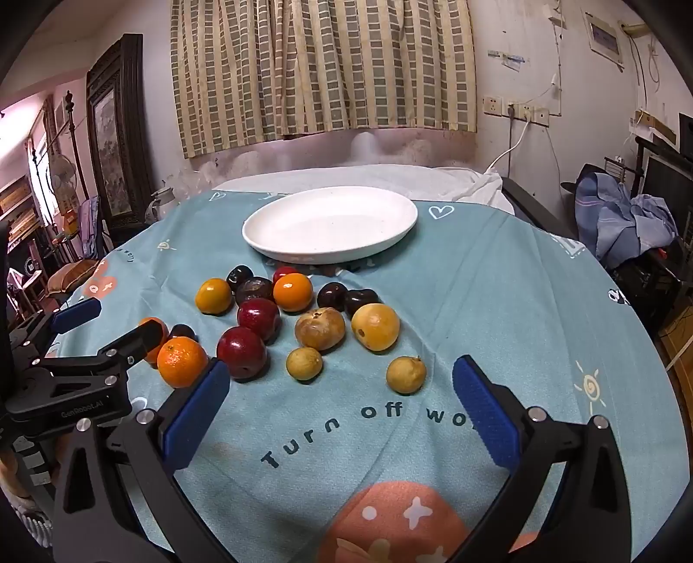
Which is nearer to us in this shot, the spot at (231,158) or the spot at (201,198)?
Answer: The spot at (201,198).
At what distance from the camera does the spot at (533,266) appear?
Answer: Around 249 mm.
Do you think the spot at (308,174) or the spot at (419,150) is closer to the camera?
Answer: The spot at (308,174).
depth from camera for the spot at (409,278)
Answer: Around 283 mm.
Would the spot at (173,412) be more than 30 mm from the camera in this shot? (yes/no)
Answer: Yes.
Distance from the spot at (533,266) to the spot at (409,278)?
Answer: Around 151 mm.
In the actual world, the spot at (231,158) is how far from the spot at (419,150)?
Answer: Around 967 mm.
